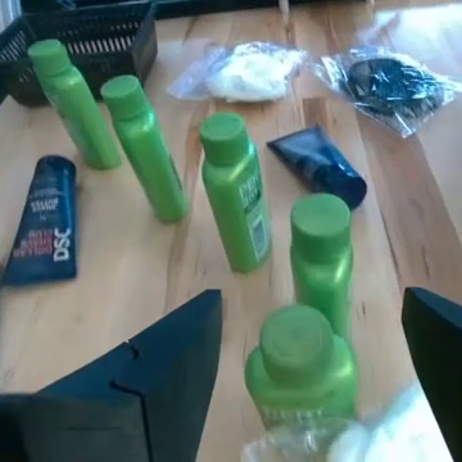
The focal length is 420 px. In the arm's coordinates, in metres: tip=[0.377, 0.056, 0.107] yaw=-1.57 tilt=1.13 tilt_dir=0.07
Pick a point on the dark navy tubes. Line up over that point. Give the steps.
Dark navy tubes: pixel (39, 238)
Where the gripper would land: (325, 339)
Offset right in the image: about -0.186 m
Offset up in the image: about 0.126 m
Image right, in the arm's axes = (cos(yaw), sin(yaw)) = (cos(-1.57), sin(-1.57)) = (0.001, -1.000)
Image up, in the arm's axes = (-sin(yaw), cos(yaw)) = (1.000, 0.001)
Move = offset right * image right + offset up * image up = -0.186 * (0.001, -1.000) + 0.126 * (1.000, 0.001) = (0.126, 0.186) m
New position = tip + move = (0.377, 0.056) + (0.126, 0.186) = (0.503, 0.242) m
Distance to move = sqrt(0.126^2 + 0.186^2) = 0.225 m
Lined up before the move (within 0.02 m)? 0.225 >= 0.02, so no
